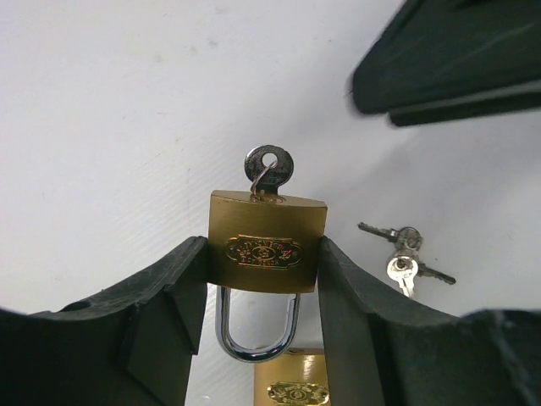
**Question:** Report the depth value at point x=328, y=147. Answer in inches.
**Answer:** 9.7 in

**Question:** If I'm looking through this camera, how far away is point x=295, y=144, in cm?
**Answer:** 24.8 cm

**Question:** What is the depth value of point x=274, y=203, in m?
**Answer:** 0.125 m

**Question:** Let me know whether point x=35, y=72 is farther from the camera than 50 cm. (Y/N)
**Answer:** N

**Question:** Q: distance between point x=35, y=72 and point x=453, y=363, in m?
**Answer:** 0.355 m

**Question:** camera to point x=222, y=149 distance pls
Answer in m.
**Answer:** 0.253 m

